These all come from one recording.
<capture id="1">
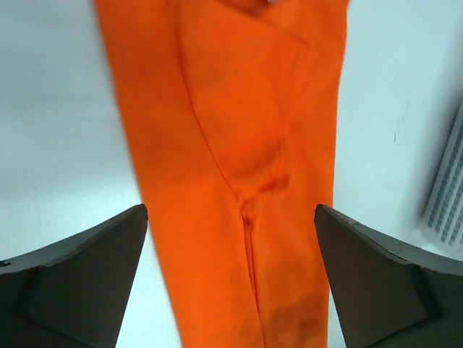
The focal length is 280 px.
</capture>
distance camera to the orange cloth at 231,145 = 26.0 cm.
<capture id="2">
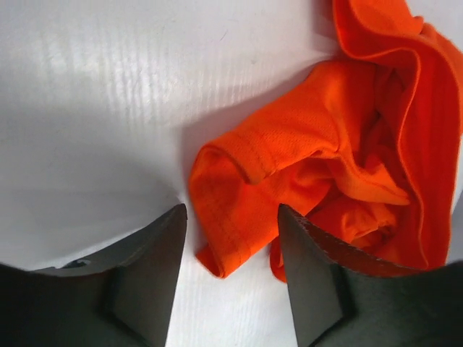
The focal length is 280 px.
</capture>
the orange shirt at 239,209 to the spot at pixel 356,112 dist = 9.7 cm.
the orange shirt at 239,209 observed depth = 16.0 cm.
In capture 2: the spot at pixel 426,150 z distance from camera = 17.3 cm.
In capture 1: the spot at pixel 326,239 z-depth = 13.3 cm.
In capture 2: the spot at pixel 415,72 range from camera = 15.3 cm.
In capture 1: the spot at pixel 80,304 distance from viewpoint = 8.6 cm.
